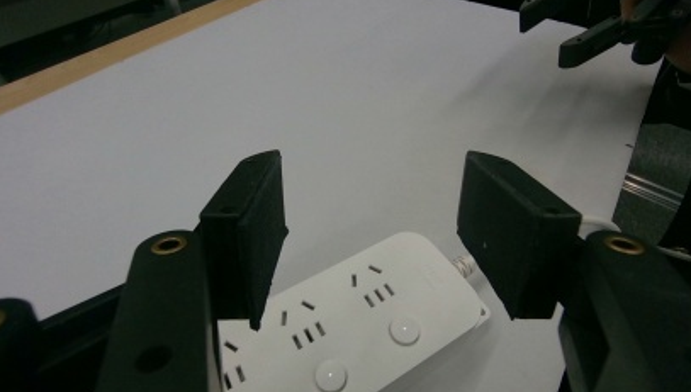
How far does the camera sit from the white power strip seen at (360, 326)?
[1] 45 centimeters [2] 71 centimeters [3] 19 centimeters [4] 29 centimeters
3

The spot at pixel (596, 209) is how far from the camera?
[1] 28 centimeters [2] 15 centimeters
1

At what distance from the camera does the spot at pixel (321, 121) appear?
[1] 35 centimeters [2] 23 centimeters
1

How far does the camera sit from the spot at pixel (292, 34)?
[1] 29 centimeters [2] 47 centimeters [3] 77 centimeters
2

How far apart are the white power strip seen at (360, 326) and the spot at pixel (53, 31) in real space, point to point?
[1] 170 centimeters [2] 370 centimeters
1

Less than 100 centimeters between the lens and the spot at pixel (282, 58)?
[1] No [2] Yes
2

